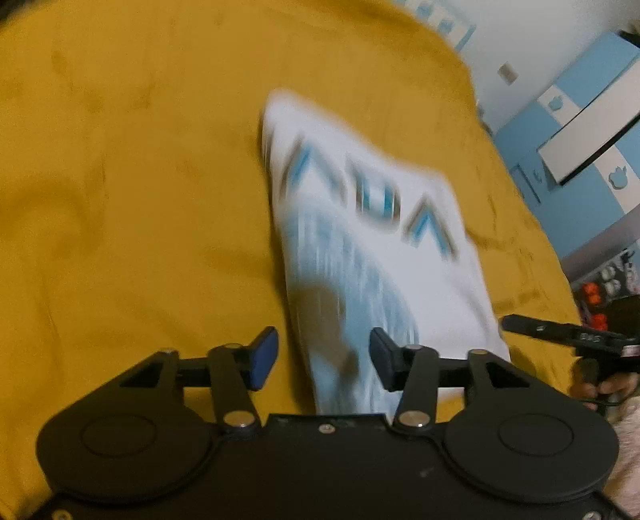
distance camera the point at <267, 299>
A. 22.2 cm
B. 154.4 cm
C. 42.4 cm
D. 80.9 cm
A. 22.2 cm
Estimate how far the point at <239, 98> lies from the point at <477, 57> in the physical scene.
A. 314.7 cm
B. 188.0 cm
B. 188.0 cm
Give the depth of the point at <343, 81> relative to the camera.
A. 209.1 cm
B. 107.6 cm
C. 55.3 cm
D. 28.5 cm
C. 55.3 cm
